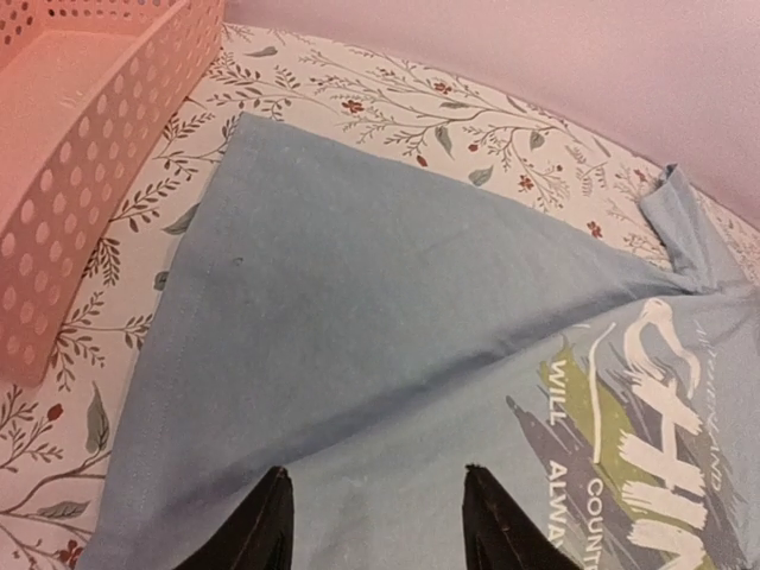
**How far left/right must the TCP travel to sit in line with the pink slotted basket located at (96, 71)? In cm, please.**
21.1 cm to the left

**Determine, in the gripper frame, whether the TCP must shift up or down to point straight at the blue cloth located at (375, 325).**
down

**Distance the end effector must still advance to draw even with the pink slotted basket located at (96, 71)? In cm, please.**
20.8 cm

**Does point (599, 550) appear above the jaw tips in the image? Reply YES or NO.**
NO

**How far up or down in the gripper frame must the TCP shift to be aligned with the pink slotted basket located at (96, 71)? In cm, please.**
13.1 cm up

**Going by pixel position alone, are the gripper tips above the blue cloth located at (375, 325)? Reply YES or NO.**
NO

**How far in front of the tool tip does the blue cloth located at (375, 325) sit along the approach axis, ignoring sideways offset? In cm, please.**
11.4 cm

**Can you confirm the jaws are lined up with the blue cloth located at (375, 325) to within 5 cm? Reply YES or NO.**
YES

